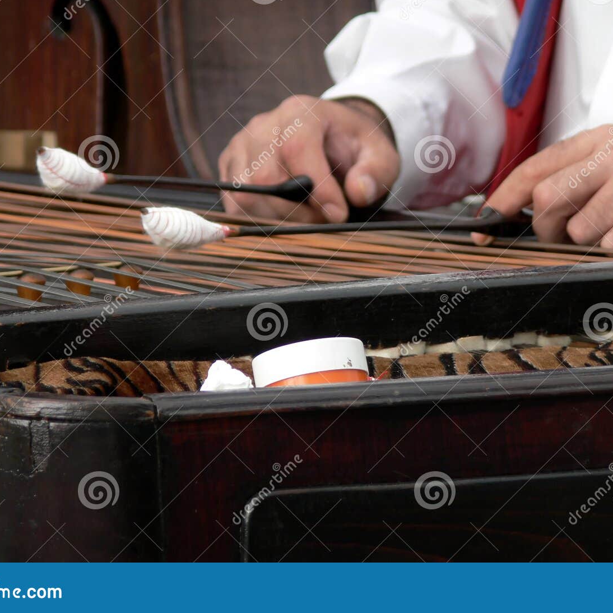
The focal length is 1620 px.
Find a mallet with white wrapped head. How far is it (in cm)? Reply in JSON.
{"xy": [212, 231], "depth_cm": 104.3}
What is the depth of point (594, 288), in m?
0.881
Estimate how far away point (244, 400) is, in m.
0.717
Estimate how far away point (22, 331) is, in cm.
82.3
